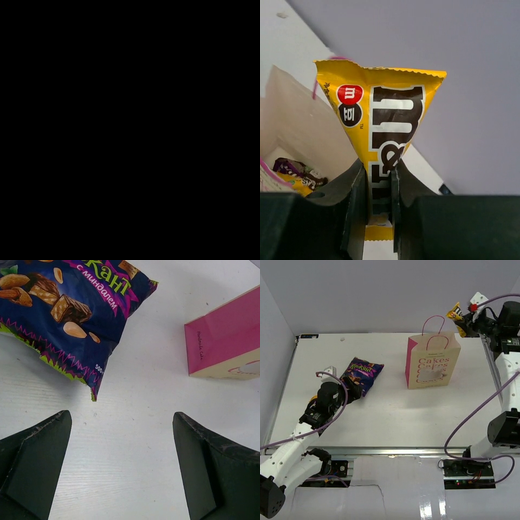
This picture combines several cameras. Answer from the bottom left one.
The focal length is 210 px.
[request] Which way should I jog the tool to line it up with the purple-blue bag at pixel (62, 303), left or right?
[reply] Left
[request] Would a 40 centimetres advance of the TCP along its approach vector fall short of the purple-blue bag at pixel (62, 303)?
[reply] Nope
